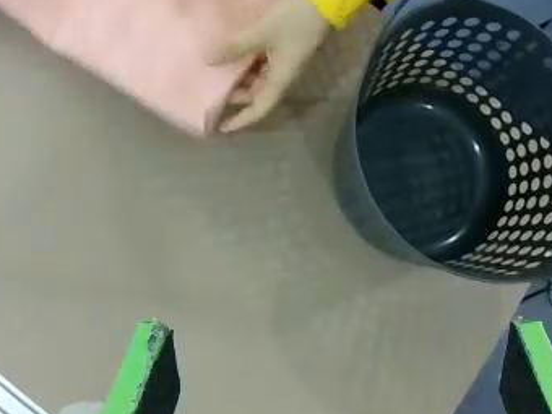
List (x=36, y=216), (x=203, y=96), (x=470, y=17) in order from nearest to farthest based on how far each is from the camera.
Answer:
(x=470, y=17) → (x=203, y=96) → (x=36, y=216)

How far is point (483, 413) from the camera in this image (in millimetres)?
1546

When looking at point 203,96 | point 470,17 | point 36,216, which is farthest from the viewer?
point 36,216

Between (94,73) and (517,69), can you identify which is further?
(94,73)

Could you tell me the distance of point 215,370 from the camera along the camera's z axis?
606mm

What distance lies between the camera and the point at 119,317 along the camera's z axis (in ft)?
1.972

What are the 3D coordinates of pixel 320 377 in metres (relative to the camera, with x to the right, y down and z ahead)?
(0.047, 0.184, 0.617)

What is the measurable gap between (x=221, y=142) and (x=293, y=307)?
7.65 inches

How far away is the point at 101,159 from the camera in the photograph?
2.031 feet

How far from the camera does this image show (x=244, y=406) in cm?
60.4

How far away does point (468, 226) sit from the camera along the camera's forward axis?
64.7cm

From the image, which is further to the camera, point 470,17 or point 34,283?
point 34,283

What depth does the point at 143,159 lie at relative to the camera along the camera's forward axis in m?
0.624

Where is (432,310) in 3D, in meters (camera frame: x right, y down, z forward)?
(0.175, 0.118, 0.640)

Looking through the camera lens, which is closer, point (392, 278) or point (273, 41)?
point (273, 41)

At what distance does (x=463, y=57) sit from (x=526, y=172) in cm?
14.1

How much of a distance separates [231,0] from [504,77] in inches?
11.51

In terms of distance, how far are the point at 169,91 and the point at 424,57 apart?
256 millimetres

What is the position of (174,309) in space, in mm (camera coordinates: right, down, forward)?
(-107, 108, 609)

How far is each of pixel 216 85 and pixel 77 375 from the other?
0.336 m

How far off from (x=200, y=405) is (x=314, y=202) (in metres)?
0.251

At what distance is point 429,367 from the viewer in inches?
24.88

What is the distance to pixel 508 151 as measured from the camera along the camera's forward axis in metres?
0.611
